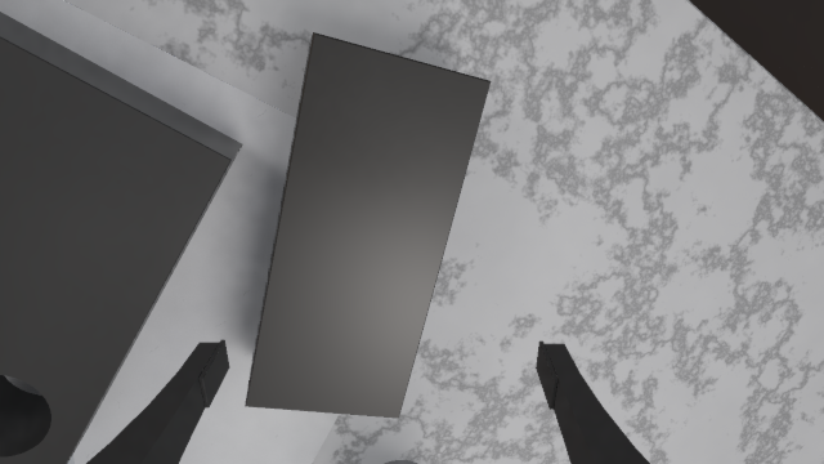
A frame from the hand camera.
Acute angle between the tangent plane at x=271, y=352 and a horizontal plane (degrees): 0 deg
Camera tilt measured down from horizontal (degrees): 69 deg
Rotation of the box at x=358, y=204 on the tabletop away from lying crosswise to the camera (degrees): 76 deg
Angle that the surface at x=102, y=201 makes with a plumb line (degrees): 90 deg
